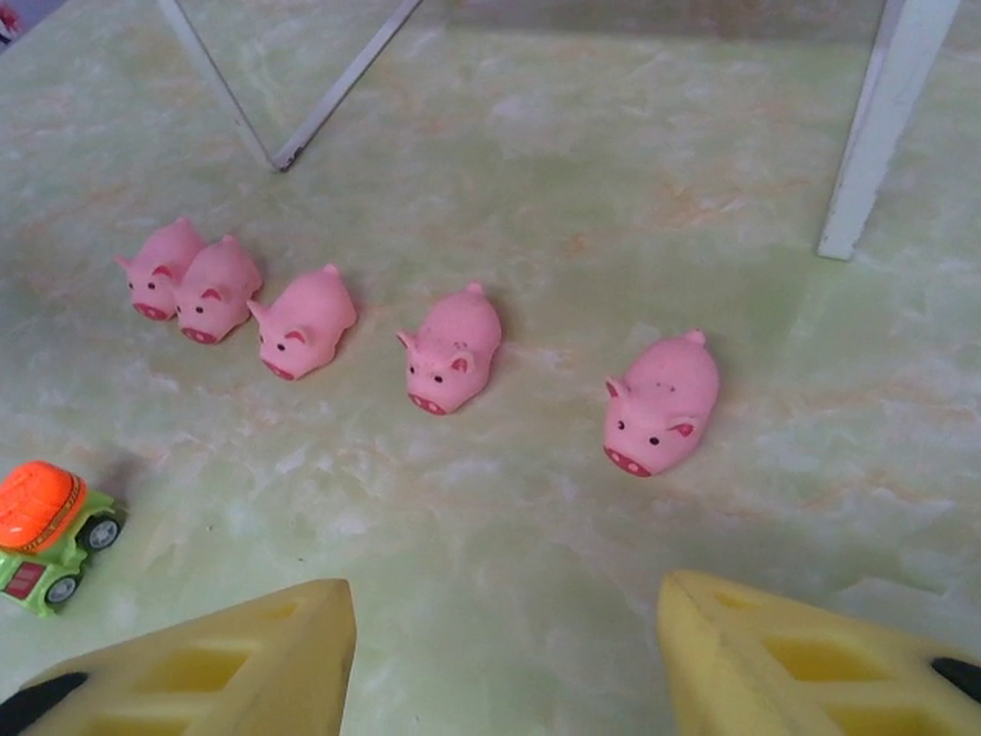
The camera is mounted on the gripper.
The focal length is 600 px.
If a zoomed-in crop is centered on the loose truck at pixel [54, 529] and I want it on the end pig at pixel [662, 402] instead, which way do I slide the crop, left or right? right
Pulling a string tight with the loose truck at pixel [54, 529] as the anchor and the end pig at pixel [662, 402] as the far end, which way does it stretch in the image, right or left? right
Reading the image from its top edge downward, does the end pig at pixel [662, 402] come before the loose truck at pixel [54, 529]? yes
